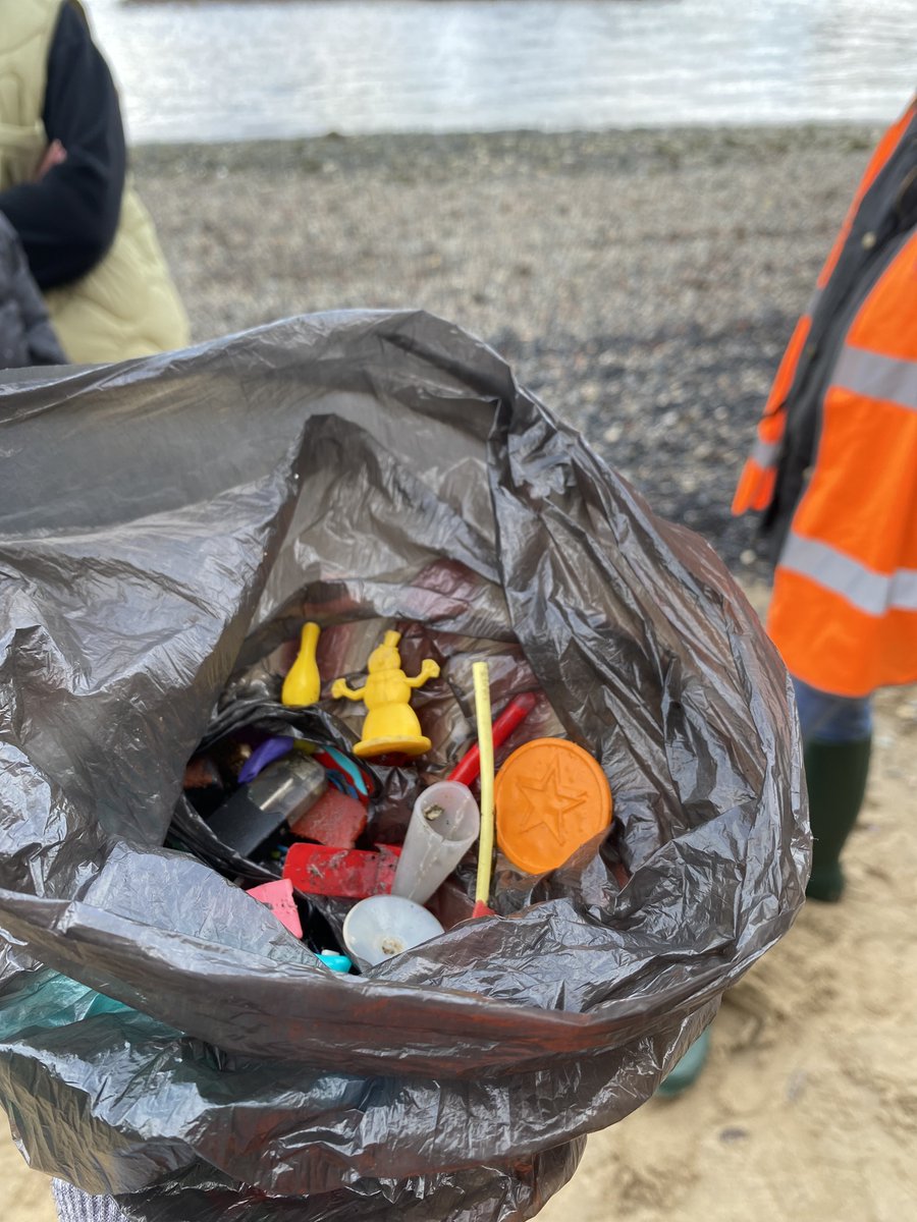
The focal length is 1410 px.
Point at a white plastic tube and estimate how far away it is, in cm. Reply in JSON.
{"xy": [435, 838], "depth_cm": 41.6}
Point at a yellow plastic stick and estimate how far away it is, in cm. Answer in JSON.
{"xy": [484, 777], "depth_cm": 42.4}
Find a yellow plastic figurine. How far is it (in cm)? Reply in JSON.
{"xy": [389, 702], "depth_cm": 45.3}
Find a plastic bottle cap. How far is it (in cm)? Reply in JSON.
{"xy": [549, 802], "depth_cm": 42.7}
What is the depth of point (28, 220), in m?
0.595
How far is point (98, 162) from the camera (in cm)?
60.4
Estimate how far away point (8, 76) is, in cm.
57.8
